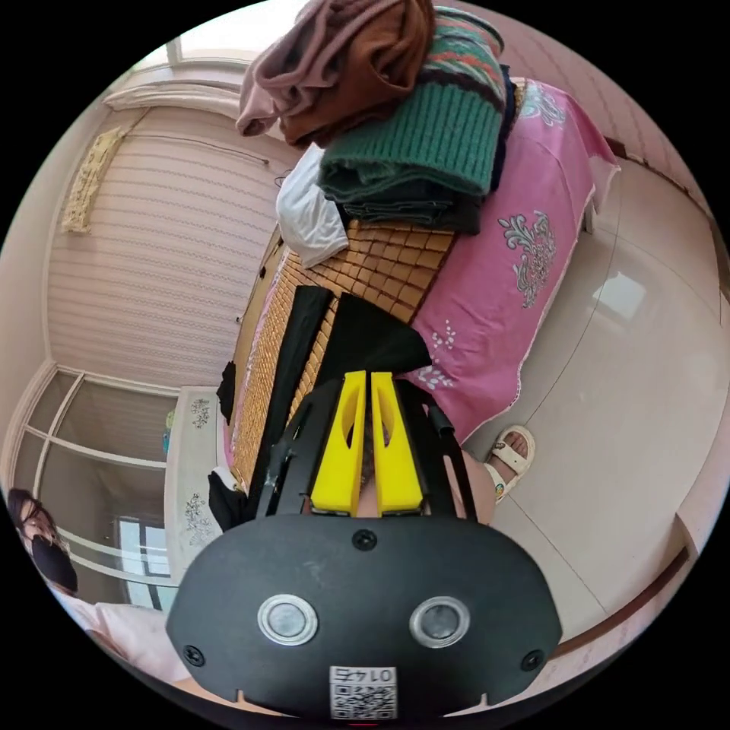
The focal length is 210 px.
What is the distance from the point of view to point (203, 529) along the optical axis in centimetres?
90.2

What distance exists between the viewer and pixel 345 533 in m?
0.045

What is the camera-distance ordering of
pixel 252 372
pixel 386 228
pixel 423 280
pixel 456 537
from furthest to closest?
pixel 252 372 > pixel 386 228 > pixel 423 280 > pixel 456 537

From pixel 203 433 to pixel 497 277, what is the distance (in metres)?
2.102

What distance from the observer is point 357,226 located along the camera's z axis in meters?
0.348

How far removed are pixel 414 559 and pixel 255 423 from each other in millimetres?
885

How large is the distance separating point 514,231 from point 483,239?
0.040 m

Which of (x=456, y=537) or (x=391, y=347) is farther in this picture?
(x=391, y=347)

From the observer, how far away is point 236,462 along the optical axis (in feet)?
3.734

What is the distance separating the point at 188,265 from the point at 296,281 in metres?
1.529

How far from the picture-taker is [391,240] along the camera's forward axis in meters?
0.267

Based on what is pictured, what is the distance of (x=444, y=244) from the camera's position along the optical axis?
0.647 ft

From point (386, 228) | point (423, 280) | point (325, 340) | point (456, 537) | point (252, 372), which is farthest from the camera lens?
point (252, 372)

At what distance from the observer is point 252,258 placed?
1.521m

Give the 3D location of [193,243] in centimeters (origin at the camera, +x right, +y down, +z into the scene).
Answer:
(-139.0, -103.3, 117.3)

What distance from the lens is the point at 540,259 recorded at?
172 millimetres

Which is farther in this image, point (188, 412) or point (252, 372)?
point (188, 412)

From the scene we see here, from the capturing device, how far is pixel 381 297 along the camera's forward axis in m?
0.273

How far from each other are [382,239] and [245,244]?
69.10 inches

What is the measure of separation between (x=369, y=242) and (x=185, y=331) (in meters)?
2.083

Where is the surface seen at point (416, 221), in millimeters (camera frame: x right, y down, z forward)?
(57, -175, 207)

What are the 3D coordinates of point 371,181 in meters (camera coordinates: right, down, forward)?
(0.005, -0.200, 0.169)

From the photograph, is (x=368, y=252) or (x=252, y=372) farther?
(x=252, y=372)
